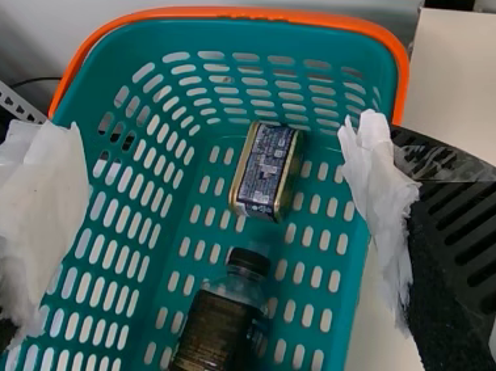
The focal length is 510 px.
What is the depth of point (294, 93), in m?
0.499
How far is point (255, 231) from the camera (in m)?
0.541
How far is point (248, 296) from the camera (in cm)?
45.4
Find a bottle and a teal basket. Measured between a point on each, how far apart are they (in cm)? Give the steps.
Bottle: pixel (223, 327), depth: about 43.8 cm
Teal basket: pixel (168, 88), depth: about 51.4 cm
Offset across the image: about 21.9 cm
Depth offset = 51.4 - 43.8 = 7.6 cm
Straight-line distance = sqrt(offset across the image^2 + depth offset^2) = sqrt(21.9^2 + 7.6^2) = 23.2 cm
